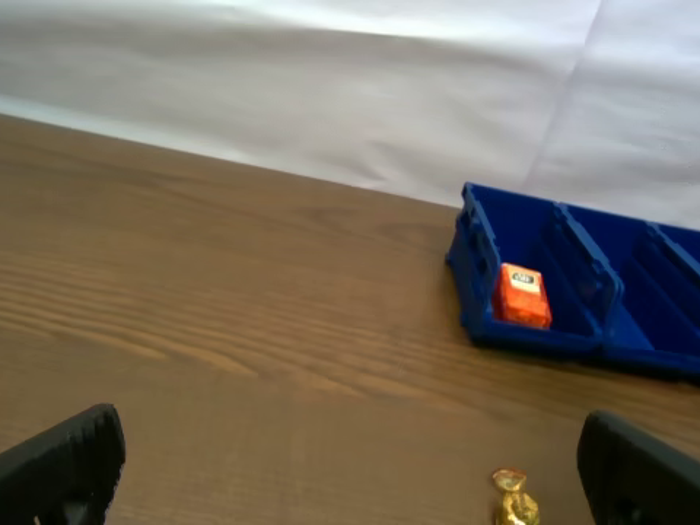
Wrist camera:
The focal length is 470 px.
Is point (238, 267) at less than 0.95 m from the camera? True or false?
True.
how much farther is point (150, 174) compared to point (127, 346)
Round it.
0.22 m.
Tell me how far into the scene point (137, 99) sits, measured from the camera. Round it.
0.59 m.
